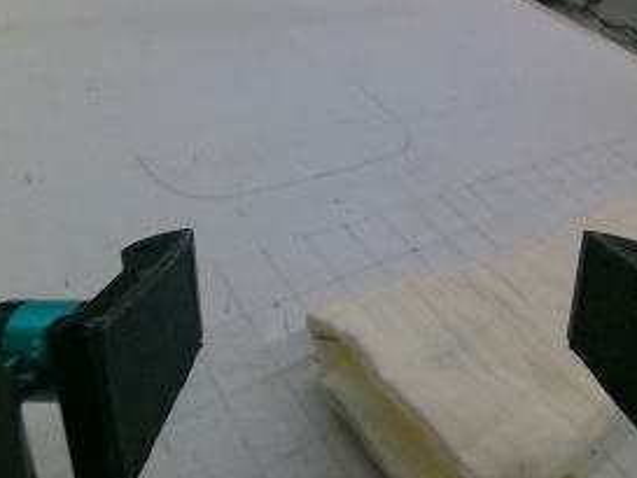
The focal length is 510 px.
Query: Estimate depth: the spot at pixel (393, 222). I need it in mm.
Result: 225
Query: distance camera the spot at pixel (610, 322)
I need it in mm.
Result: 85
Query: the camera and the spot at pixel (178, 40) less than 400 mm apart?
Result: Yes.
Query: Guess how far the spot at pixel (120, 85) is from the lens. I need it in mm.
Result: 260
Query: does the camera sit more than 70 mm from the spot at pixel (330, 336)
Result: Yes.
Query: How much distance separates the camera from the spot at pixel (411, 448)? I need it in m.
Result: 0.126
